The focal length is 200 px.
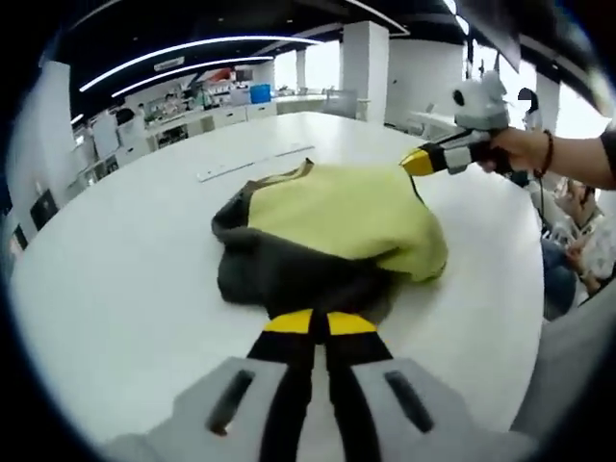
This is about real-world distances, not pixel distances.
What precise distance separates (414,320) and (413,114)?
8.252ft

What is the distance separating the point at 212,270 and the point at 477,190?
519 mm

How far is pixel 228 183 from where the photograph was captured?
0.344m

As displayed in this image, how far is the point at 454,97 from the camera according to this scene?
0.579 ft

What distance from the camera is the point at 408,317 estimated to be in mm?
152

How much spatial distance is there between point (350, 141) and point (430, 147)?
1.206ft

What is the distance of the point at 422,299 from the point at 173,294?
0.247 metres

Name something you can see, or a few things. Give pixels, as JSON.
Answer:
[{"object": "garment", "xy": [337, 226]}, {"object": "white table", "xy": [115, 289]}]

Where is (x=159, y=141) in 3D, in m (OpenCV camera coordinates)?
(-3.495, -1.858, 3.209)

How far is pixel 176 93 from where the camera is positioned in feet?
12.806

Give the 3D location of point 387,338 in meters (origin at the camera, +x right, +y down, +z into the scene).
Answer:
(0.057, 0.091, 0.139)

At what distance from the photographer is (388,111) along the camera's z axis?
14.639 ft

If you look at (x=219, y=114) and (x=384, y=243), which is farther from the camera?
(x=219, y=114)

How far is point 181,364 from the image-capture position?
110 millimetres

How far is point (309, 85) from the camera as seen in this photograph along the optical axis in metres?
5.023

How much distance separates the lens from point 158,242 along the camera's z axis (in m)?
0.220

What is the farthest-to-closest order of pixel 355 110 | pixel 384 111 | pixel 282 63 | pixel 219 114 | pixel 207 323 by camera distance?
pixel 282 63 > pixel 384 111 > pixel 355 110 > pixel 219 114 > pixel 207 323

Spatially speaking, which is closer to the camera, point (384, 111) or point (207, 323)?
point (207, 323)
